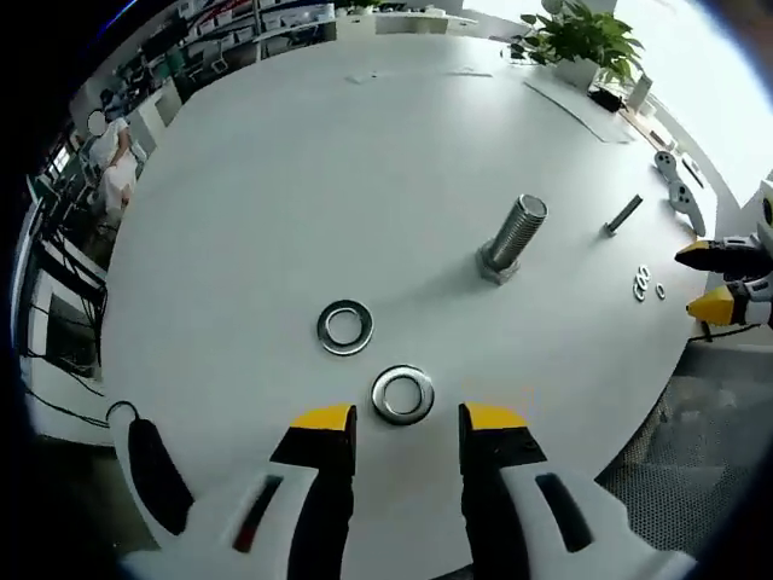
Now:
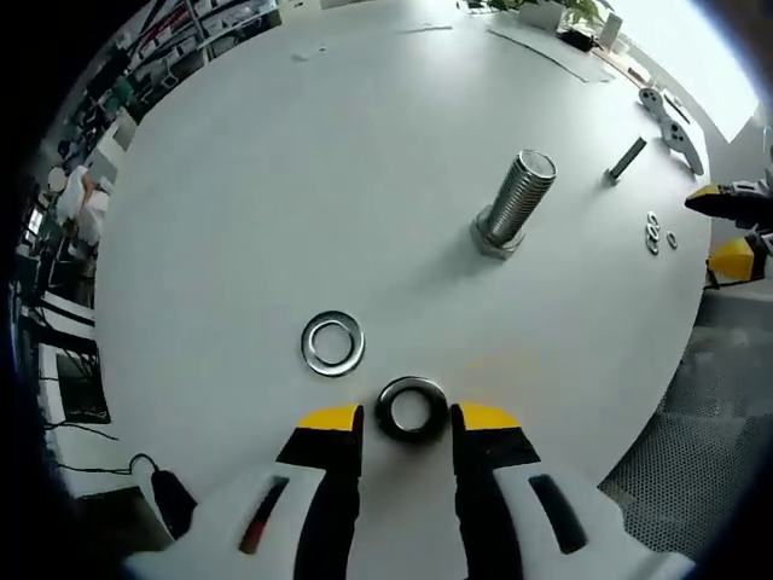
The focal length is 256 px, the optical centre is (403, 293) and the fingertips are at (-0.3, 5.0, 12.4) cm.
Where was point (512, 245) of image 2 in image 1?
[508, 272]
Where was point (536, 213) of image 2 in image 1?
[531, 247]
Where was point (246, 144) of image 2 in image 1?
[290, 148]
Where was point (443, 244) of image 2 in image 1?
[450, 265]
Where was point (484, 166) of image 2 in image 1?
[496, 206]
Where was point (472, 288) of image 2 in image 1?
[471, 305]
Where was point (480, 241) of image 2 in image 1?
[481, 265]
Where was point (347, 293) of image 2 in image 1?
[362, 287]
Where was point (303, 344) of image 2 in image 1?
[319, 325]
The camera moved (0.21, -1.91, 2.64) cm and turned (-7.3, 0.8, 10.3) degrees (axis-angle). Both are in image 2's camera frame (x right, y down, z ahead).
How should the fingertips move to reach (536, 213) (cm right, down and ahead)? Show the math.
Match in image 1: (531, 247)
Lens distortion: too large to triangulate
Depth ≈ 15.4 cm
Right of the camera ≈ 9.2 cm
Down from the camera ≈ -5.6 cm
From the fingertips = (right, down, depth) − fingertips = (9.2, -5.6, 15.4) − (-0.3, 5.0, 12.4) = (9.5, -10.6, 3.0) cm
Between the fingers? no
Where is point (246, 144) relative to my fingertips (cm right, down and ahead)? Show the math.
Match in image 1: (290, 148)
Lens distortion: too large to triangulate
Depth ≈ 18.4 cm
Right of the camera ≈ -15.4 cm
Down from the camera ≈ -14.7 cm
From the fingertips = (right, down, depth) − fingertips = (-15.4, -14.7, 18.4) − (-0.3, 5.0, 12.4) = (-15.1, -19.7, 6.0) cm
Between the fingers? no
